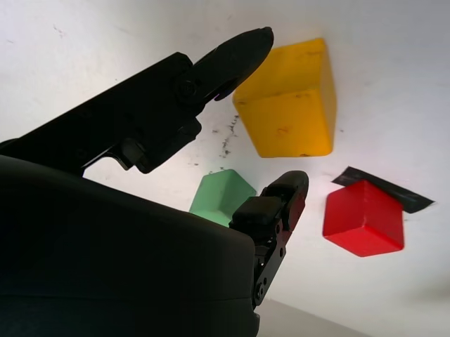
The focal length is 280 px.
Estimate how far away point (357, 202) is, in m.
0.236
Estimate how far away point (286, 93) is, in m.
0.136
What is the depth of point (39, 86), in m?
0.274
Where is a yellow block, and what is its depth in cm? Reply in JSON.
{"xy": [287, 97], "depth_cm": 13.7}
